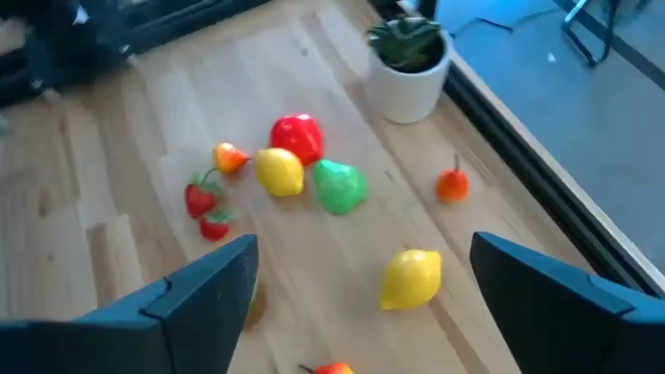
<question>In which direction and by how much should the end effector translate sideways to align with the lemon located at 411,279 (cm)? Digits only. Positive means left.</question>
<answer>-4.4</answer>
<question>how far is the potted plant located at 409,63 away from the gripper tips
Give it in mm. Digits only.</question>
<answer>246</answer>
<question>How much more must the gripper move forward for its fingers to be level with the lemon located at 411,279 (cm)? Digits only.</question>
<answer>11.7</answer>
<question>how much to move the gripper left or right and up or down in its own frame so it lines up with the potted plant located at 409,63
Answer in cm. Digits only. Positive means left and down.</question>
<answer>-5.4, -5.3</answer>
